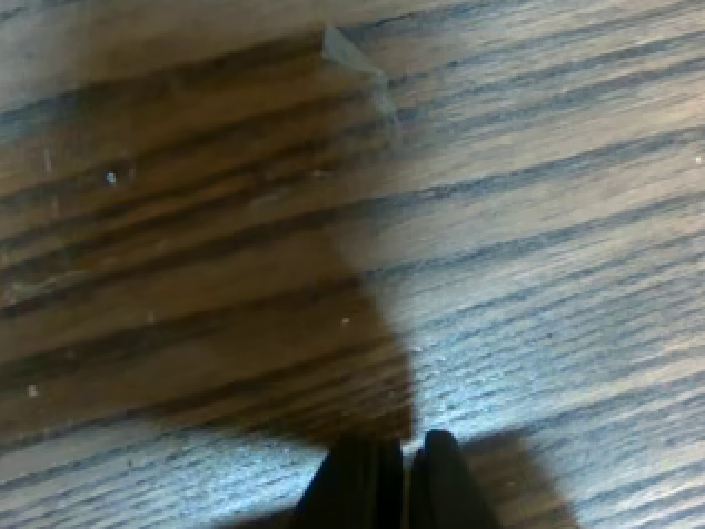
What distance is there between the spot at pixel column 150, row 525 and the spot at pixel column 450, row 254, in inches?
2.2 in

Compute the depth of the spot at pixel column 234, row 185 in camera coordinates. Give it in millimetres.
89 mm

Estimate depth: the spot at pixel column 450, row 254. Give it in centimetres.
9.6 cm

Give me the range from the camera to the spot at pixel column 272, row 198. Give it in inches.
3.5 in

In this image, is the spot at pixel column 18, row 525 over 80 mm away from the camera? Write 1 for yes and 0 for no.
1

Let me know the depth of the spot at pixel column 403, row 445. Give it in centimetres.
10.5 cm

